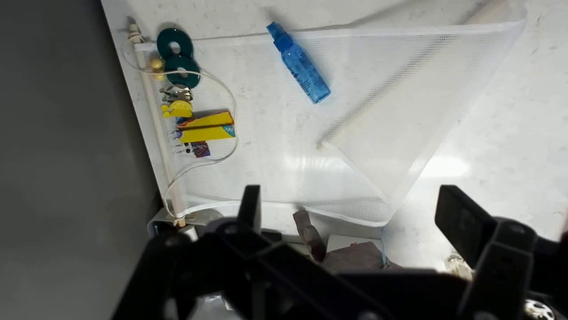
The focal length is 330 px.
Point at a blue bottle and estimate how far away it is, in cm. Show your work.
Pixel: (304, 69)
Endpoints: (271, 22), (323, 98)
Size in pixels = sqrt((323 - 271)**2 + (98 - 22)**2) = 92 px
Physical size ~ 12.5 cm
Depth = focal length * physical size / size in pixels = 330 * 12.5 / 92 = 44.8 cm
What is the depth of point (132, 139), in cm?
58.9
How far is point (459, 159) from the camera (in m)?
0.49
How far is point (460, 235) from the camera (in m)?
0.14
